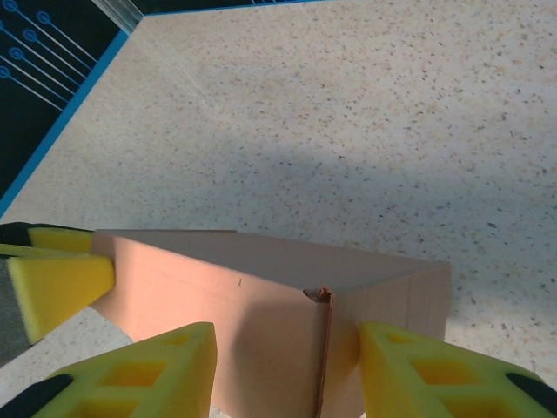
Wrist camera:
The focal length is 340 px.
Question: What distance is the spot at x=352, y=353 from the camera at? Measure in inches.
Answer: 3.6 inches or so.

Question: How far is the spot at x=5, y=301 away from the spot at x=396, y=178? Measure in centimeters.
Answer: ~21.5 centimeters

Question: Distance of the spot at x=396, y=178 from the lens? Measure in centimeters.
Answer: I'd say 22.8 centimeters.

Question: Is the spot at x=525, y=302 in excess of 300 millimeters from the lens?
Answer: nope

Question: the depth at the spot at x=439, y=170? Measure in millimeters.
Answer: Approximately 215 millimeters.

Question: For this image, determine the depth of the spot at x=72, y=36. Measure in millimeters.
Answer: 589 millimeters from the camera.

